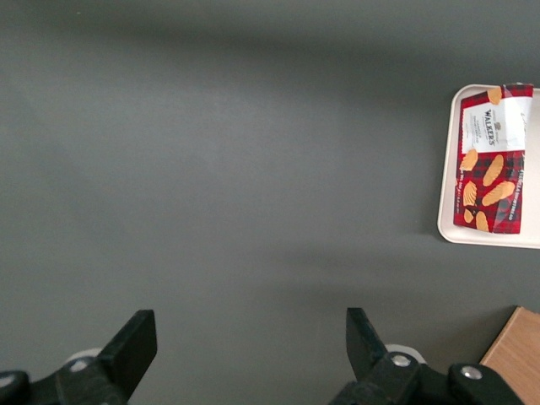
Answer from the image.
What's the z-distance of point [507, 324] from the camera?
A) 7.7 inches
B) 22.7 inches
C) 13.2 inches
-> B
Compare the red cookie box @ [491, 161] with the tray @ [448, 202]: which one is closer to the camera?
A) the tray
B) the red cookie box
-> B
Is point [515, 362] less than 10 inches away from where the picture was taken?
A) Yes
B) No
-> B
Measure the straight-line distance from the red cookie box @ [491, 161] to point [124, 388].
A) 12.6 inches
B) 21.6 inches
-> B
